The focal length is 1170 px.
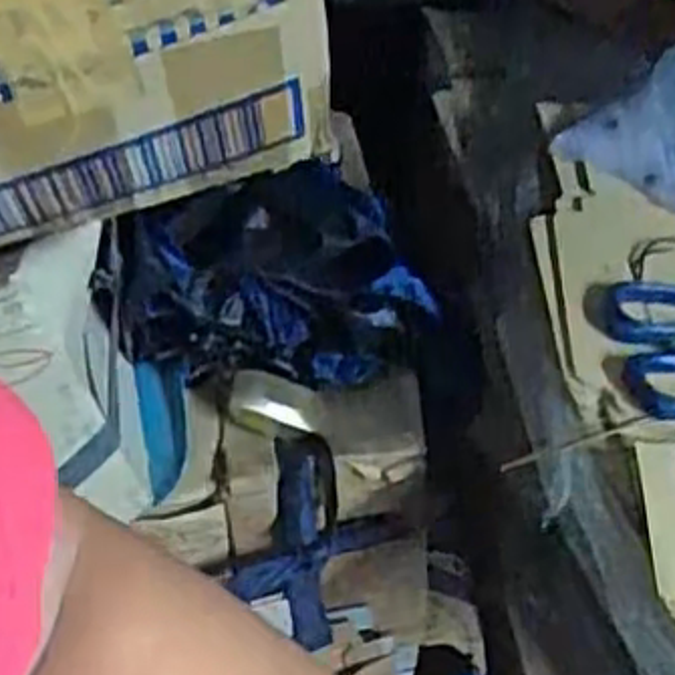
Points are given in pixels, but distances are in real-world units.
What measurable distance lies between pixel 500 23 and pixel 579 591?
1.309 feet

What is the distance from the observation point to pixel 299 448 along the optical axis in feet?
2.012

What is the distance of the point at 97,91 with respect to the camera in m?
0.461

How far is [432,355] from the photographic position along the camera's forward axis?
64.0 cm

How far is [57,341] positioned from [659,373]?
267 mm

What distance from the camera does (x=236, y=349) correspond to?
0.637 m

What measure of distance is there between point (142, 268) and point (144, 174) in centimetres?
8.6

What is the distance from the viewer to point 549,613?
0.680 meters

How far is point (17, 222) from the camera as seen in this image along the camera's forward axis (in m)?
0.508

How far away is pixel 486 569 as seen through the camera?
0.728 metres

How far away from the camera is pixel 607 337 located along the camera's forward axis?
546 mm

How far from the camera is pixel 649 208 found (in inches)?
24.32

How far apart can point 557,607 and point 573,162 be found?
0.834ft

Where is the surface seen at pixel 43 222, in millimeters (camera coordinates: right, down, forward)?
(-128, -49, 514)

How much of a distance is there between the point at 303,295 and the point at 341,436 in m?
0.079

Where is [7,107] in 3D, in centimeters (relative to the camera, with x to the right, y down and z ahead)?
(-12.4, -8.5, 44.9)

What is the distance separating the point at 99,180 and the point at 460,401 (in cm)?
25.2

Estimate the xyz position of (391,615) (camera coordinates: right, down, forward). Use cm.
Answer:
(3.3, 16.8, 69.1)
